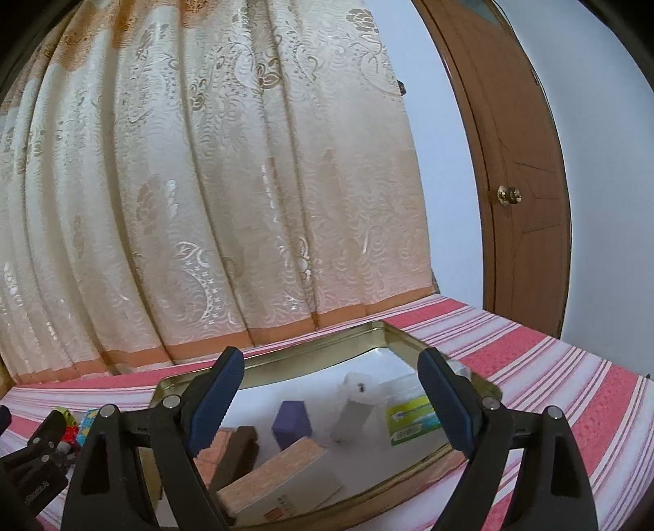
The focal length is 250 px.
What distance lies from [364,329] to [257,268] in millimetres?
190

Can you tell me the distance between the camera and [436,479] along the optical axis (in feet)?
0.419

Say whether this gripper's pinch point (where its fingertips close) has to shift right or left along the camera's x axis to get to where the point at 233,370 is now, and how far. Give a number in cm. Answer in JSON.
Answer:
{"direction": "left", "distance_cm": 4.2}

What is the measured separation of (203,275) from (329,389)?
24.5cm

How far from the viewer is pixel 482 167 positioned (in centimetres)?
56.1

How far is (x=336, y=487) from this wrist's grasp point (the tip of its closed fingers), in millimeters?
112

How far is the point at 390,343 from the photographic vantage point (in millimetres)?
304

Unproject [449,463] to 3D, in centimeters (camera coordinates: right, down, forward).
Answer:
(8.3, 12.6, 12.6)

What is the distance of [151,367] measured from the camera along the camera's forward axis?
0.342 metres

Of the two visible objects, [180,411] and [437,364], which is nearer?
[180,411]

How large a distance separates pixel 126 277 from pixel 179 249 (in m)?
0.111

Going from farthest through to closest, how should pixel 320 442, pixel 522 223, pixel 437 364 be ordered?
pixel 522 223, pixel 320 442, pixel 437 364

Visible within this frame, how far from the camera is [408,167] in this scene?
398 mm

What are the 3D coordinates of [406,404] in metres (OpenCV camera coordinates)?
(0.056, 0.090, 0.163)

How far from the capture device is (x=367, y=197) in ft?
1.294

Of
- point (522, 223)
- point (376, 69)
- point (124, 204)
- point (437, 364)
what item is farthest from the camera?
point (522, 223)

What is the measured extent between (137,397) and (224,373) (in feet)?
1.095

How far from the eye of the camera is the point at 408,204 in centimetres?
42.0

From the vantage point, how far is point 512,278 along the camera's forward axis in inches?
26.45

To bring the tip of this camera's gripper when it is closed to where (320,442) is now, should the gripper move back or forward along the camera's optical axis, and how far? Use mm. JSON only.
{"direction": "forward", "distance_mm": 60}

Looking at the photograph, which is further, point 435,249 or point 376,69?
point 435,249

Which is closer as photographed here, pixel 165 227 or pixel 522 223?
pixel 165 227

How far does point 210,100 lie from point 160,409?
1.481 feet

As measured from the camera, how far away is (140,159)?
27.0 cm

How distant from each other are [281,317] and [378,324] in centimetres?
17.2

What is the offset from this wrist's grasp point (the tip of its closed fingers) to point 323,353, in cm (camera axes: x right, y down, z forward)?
(-0.9, 5.2, 17.2)

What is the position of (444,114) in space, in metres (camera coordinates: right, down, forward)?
(0.297, -0.434, 0.499)
